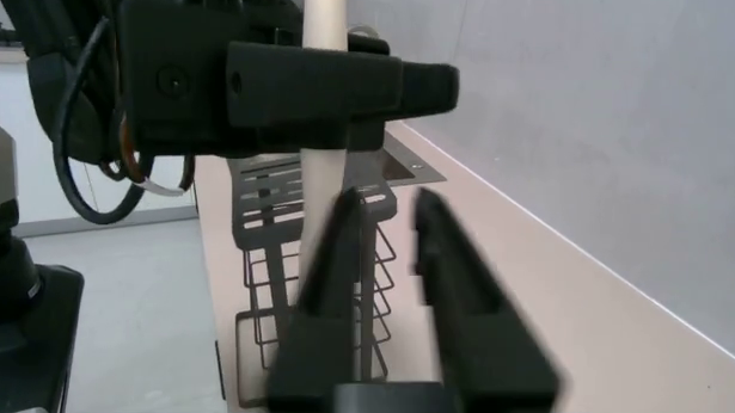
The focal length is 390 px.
Question: Would you say the beige counter at (602, 330) lies more than 40 inches from where the camera is?
A: Yes
B: No
Answer: B

Question: Guess how far the spot at (147, 119) is from the lens.
A: 5.0 inches
B: 2.4 inches
C: 1.2 inches
D: 0.6 inches
Answer: A

Question: Which would the camera see as farther away: the spot at (654, 192) or the spot at (397, 361)?
A: the spot at (654, 192)
B: the spot at (397, 361)
Answer: A

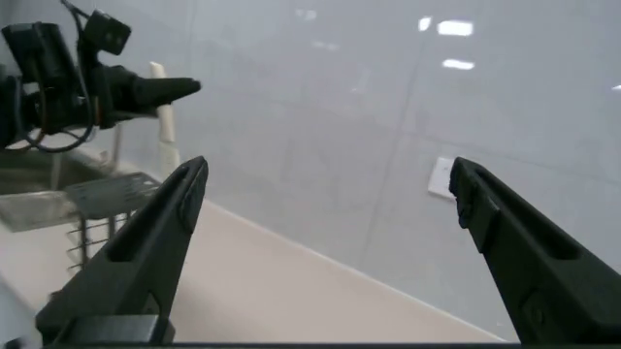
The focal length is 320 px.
Question: Would you say the rack at (109, 193) lies more than 7.4 inches from where the camera is?
A: Yes
B: No
Answer: A

Question: Guess how far the spot at (24, 301) is from the lens.
A: 4.7 inches
B: 9.5 inches
C: 19.5 inches
D: 39.7 inches
Answer: C

Question: Which would the camera see as farther away: the spot at (434, 297) or the spot at (572, 193)?
A: the spot at (434, 297)
B: the spot at (572, 193)
Answer: A

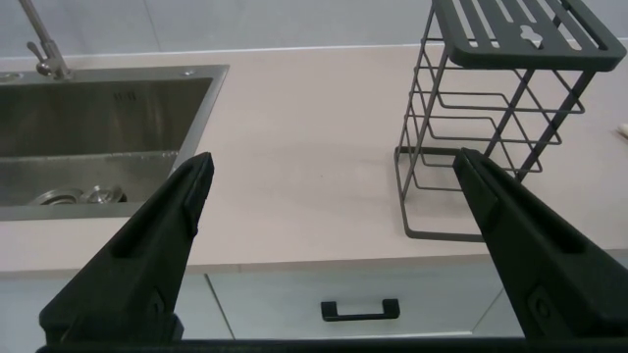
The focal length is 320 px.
Question: Would you say the black drawer handle at (360, 317) lies more than 25 inches from where the camera is?
A: Yes
B: No
Answer: B

Question: Guess how far the spot at (117, 108) is from the lens.
A: 26.8 inches
B: 7.4 inches
C: 14.0 inches
Answer: A

Question: Which would the camera see as farther away: the spot at (391, 236) or the spot at (274, 330)?
A: the spot at (391, 236)
B: the spot at (274, 330)
Answer: B

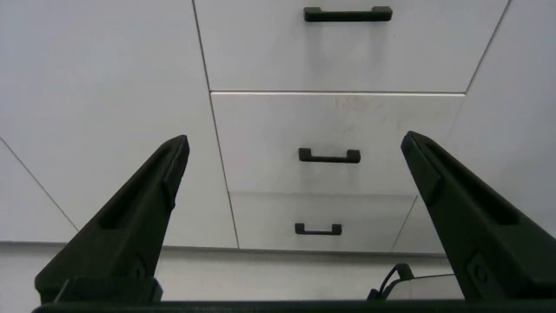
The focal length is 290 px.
Question: Would you say the spot at (63, 25) lies more than 7 inches from where the camera is?
A: Yes
B: No
Answer: A

Question: Guess how far the spot at (530, 105) is from the lens.
A: 16.9 inches
B: 36.5 inches
Answer: A

Question: Which would the camera see as farther away: the spot at (80, 286) or the drawers at (382, 130)?
A: the spot at (80, 286)
B: the drawers at (382, 130)
Answer: B

